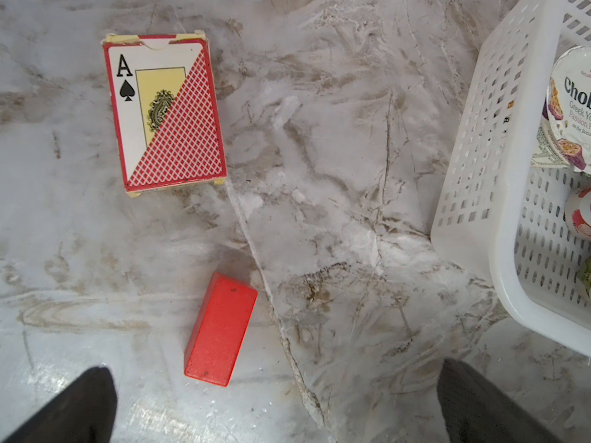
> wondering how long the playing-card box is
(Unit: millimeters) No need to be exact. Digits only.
92
